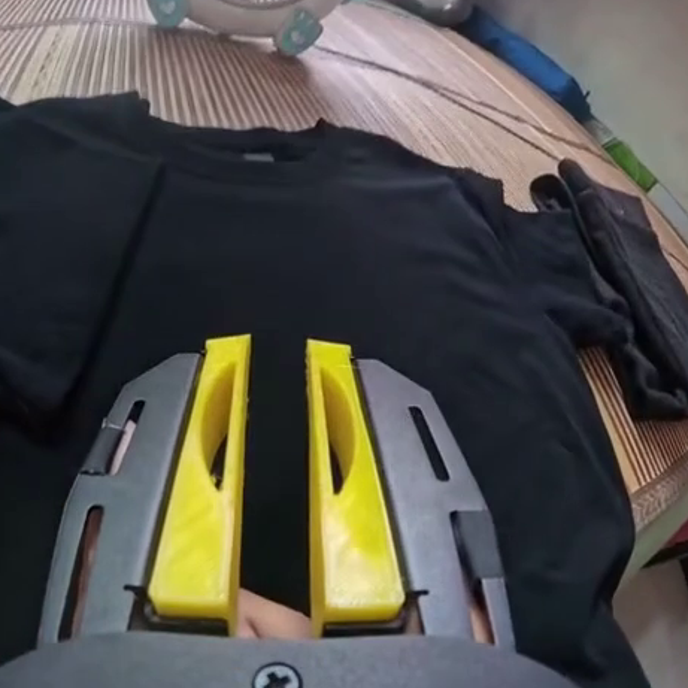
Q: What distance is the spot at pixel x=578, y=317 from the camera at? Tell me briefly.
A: Roughly 16.1 in.
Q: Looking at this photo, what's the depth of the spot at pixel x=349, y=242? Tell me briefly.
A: Maybe 13.3 in.
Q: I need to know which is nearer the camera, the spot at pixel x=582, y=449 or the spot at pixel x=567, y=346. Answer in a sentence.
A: I'd say the spot at pixel x=582, y=449.
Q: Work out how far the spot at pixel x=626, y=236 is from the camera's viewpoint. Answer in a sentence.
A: It's roughly 21.8 in from the lens.
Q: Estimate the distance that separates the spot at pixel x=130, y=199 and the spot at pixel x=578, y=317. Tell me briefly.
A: About 16.8 in, straight-line.
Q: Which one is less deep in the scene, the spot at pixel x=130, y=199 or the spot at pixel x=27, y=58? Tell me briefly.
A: The spot at pixel x=130, y=199, I think.
